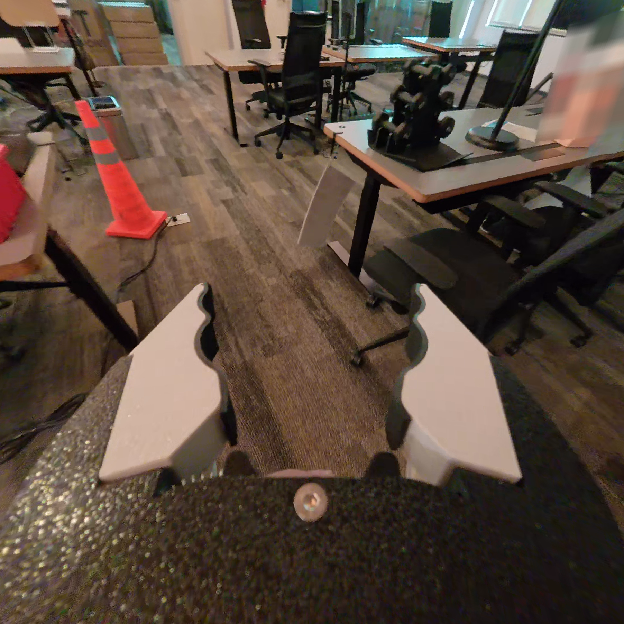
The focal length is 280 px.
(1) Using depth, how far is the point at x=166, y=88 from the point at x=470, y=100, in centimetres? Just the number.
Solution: 483.7
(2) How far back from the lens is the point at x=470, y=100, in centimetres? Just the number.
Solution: 460.5
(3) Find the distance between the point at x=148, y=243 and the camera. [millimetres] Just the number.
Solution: 1820
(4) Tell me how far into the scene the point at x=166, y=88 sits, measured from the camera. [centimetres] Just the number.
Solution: 415.4
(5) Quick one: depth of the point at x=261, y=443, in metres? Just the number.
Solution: 1.075
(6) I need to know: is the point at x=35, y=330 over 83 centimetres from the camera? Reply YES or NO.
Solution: YES.
